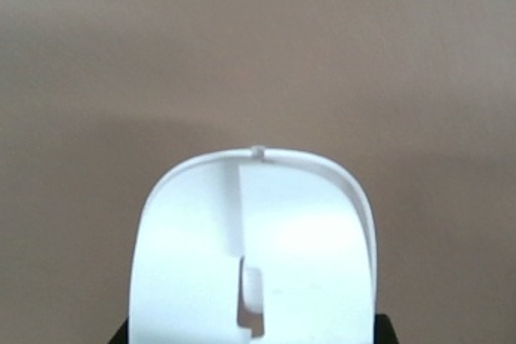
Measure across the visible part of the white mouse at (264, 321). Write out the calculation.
True size ~ 5.4 cm
Endpoints: (129, 321), (372, 321)
Size in the image = 372 - 129 = 243 px
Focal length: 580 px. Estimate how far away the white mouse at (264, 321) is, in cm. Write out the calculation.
Depth = focal length * true size / size in the image = 580 * 5.4 / 243 = 12.9 cm
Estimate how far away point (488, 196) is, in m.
0.230
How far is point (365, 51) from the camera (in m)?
0.218
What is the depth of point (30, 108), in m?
0.217
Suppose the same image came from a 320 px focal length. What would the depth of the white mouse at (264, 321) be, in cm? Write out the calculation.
Depth = focal length * true size / size in the image = 320 * 5.4 / 243 = 7.1 cm
